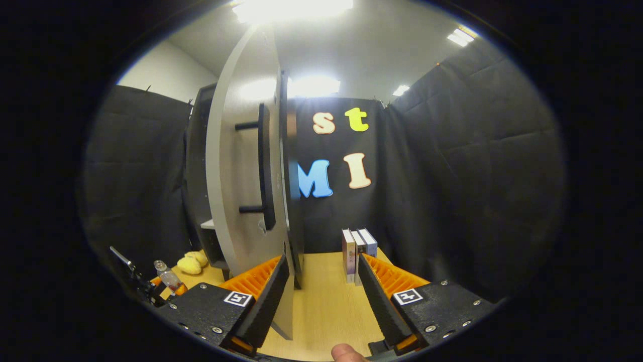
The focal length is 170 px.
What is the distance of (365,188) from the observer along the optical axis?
1063 millimetres

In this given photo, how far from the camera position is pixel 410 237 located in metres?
0.835

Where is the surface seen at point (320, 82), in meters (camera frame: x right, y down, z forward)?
(-0.029, -1.918, 2.158)

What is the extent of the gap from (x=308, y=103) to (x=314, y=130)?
32.2 cm

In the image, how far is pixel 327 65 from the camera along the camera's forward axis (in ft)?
5.684

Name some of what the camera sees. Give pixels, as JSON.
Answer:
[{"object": "bottle", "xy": [168, 279]}, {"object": "dark bar handle", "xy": [264, 160]}, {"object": "door", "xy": [236, 166]}]

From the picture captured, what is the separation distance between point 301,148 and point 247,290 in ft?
3.510

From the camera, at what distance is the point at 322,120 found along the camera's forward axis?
45.34 inches

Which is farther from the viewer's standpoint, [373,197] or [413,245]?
[373,197]

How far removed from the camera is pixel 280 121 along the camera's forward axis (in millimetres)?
403

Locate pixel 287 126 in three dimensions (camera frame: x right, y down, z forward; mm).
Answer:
(-98, -186, 419)

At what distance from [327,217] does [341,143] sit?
0.594 meters

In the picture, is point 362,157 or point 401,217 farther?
point 362,157

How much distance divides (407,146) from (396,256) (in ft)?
2.719

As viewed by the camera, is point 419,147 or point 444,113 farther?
point 419,147

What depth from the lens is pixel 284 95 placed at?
40.3 centimetres

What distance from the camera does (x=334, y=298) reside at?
1.445 feet

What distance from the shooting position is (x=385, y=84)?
215.5cm
